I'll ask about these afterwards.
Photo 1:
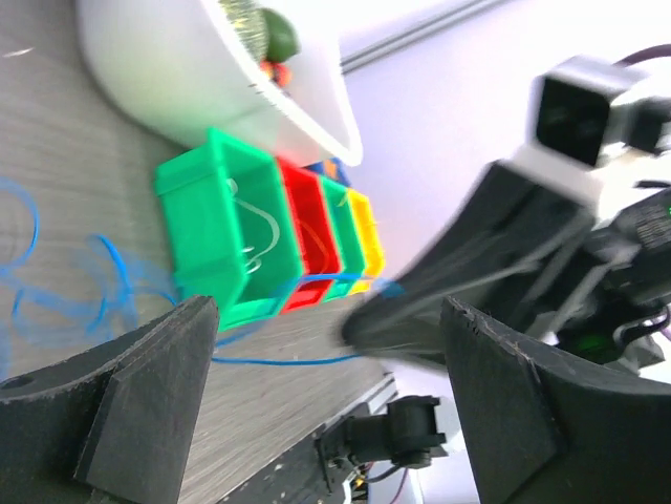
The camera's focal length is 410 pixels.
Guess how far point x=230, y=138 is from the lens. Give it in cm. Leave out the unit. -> 38.7
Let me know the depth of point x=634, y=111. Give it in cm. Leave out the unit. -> 18.2
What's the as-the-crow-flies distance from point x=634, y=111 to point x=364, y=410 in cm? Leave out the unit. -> 61.2
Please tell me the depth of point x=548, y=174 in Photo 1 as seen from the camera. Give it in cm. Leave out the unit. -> 19.7
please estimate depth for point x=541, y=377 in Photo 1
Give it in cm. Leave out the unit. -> 7.8
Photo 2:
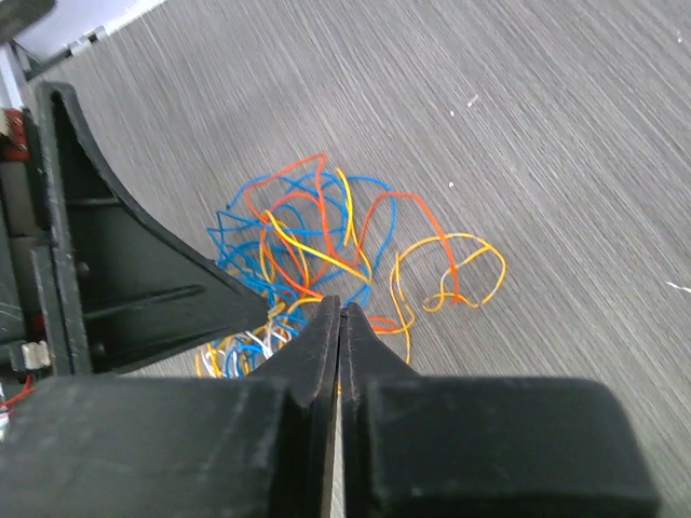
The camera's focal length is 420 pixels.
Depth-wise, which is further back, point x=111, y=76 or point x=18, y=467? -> point x=111, y=76
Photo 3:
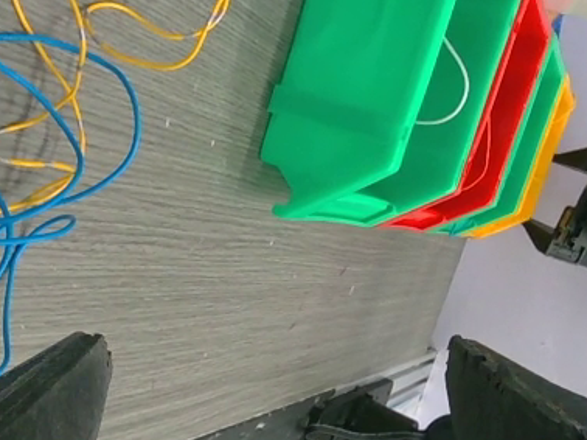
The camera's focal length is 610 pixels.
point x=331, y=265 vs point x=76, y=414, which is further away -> point x=331, y=265
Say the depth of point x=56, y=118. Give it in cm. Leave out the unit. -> 19.5
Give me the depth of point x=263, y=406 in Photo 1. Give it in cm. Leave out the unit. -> 45.4
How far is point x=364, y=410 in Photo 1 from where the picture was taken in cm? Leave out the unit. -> 69.3
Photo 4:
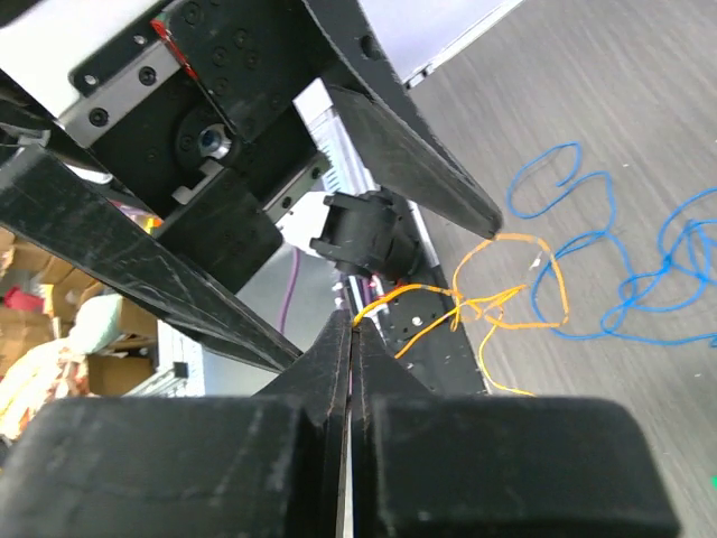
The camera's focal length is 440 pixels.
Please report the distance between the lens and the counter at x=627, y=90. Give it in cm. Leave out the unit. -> 44.3
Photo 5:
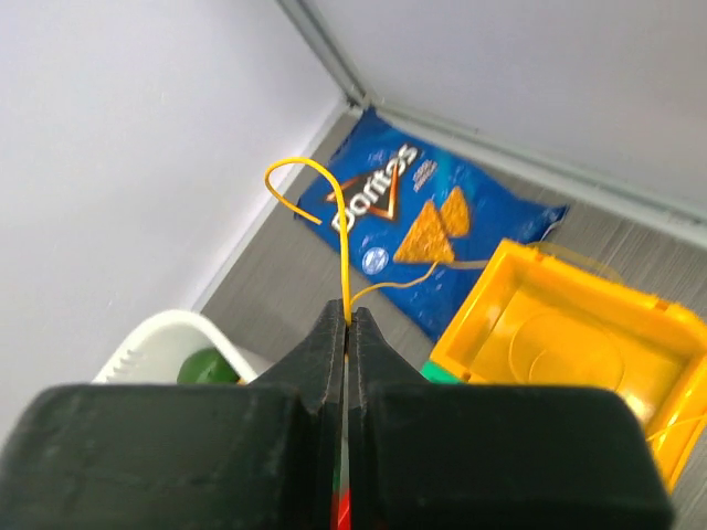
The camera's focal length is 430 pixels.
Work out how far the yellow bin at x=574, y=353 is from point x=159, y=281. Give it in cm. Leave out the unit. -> 51.4
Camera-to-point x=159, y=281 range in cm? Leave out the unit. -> 59.4
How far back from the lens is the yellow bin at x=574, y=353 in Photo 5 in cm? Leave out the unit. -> 37.3
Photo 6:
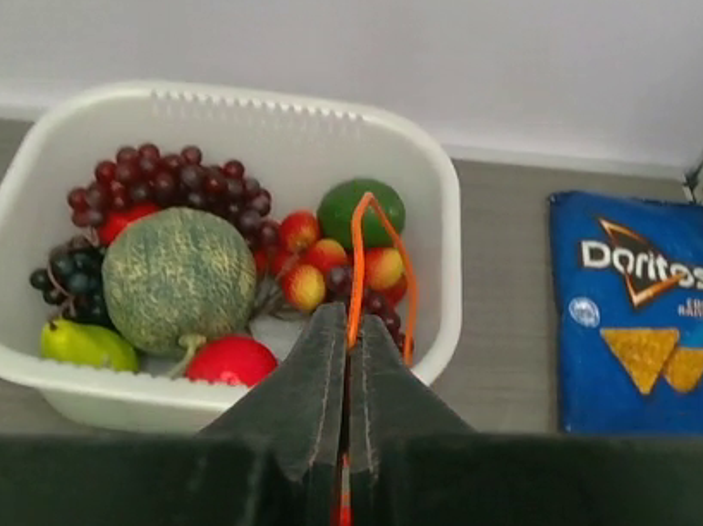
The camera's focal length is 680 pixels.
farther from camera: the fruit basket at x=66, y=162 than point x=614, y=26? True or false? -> False.
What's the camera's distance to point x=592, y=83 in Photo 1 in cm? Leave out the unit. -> 18.2
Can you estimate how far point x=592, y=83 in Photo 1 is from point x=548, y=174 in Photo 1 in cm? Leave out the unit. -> 4.3
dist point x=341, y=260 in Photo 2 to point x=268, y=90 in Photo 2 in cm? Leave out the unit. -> 15.6
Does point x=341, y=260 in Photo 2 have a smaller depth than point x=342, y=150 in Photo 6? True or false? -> True.
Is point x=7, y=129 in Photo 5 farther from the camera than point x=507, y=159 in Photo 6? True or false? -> False.
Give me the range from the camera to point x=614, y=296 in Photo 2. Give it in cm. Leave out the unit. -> 26.3
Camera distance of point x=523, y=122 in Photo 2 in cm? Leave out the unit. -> 29.7
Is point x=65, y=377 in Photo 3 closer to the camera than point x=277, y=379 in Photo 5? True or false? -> False.
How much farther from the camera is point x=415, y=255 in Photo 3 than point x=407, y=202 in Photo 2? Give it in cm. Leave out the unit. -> 33.4
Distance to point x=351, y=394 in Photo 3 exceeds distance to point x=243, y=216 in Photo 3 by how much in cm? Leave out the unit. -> 24.7
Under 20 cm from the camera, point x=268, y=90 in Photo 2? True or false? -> False.
